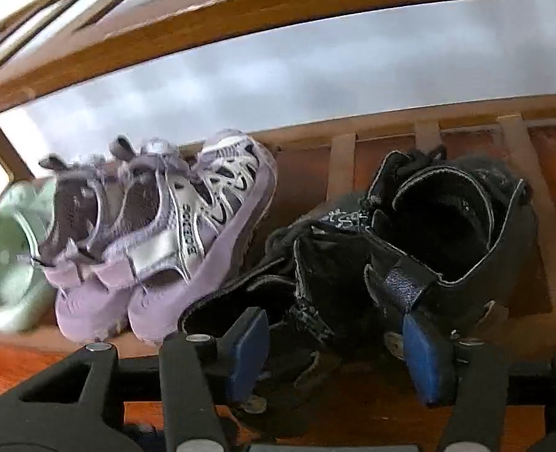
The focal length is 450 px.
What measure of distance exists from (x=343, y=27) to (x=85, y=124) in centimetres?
31.8

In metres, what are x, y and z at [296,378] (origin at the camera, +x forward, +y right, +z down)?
(0.180, 0.006, 0.062)

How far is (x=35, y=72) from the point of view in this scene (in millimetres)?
121

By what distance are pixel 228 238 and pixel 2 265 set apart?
0.23 metres

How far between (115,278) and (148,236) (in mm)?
34

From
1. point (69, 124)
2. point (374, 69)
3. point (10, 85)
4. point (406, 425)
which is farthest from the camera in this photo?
point (69, 124)

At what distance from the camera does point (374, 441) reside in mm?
253

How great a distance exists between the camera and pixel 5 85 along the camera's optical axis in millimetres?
128

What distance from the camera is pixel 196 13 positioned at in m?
0.10

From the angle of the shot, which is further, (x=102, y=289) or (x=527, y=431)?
(x=102, y=289)

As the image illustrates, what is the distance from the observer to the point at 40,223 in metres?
0.35

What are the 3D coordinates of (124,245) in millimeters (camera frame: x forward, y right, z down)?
(258, -90, 12)

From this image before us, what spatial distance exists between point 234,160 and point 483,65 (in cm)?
22.6

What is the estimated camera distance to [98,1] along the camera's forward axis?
19.1 centimetres

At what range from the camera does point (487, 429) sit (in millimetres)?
59

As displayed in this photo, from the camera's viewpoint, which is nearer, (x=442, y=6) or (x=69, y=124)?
(x=442, y=6)

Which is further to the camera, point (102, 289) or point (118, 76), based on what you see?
point (118, 76)

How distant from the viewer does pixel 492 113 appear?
33.3 cm

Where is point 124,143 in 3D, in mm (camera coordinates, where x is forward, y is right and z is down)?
(289, -103, -53)

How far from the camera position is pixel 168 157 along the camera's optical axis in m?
0.29

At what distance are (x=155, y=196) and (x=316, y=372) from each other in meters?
0.17

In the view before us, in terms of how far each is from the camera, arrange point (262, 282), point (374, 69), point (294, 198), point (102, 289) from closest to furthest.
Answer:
point (262, 282) < point (102, 289) < point (374, 69) < point (294, 198)
